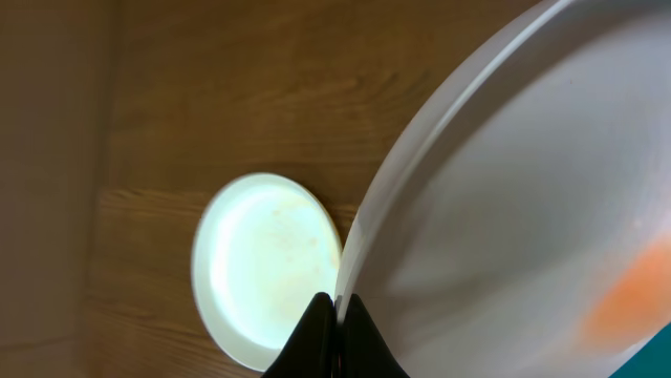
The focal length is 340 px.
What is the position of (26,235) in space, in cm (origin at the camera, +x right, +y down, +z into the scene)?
(-44.8, 6.6, 48.6)

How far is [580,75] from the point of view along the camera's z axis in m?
0.090

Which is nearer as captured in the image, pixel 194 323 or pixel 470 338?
pixel 470 338

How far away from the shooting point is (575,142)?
99mm

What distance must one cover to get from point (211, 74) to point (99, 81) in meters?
0.254

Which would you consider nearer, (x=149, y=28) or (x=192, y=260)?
(x=192, y=260)

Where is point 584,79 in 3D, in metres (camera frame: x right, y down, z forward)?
(0.067, -0.030, 0.091)

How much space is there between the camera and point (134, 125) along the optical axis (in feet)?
1.724

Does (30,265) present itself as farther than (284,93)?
Yes

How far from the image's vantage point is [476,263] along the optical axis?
0.111 meters

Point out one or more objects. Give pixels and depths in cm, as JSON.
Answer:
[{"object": "white plate", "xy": [524, 210], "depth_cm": 10.6}]

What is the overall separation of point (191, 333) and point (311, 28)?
376 millimetres

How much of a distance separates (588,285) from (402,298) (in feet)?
0.280

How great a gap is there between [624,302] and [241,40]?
0.434 meters

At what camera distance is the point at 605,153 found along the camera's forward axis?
10.5 cm

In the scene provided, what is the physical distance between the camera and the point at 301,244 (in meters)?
0.335

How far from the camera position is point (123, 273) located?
0.495m

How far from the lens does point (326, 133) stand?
337 millimetres
